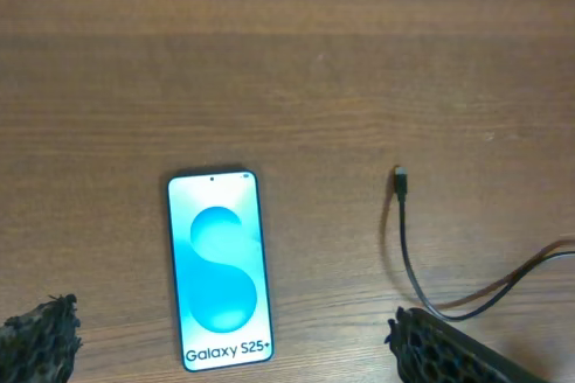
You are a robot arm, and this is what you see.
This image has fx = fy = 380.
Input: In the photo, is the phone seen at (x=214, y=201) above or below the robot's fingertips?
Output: above
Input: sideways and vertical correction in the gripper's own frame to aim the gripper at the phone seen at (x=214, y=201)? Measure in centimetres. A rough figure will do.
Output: left by 2 centimeters; down by 7 centimeters
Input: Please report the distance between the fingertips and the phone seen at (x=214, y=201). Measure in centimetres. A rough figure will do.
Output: around 22 centimeters
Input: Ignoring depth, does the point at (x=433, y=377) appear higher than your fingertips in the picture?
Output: no
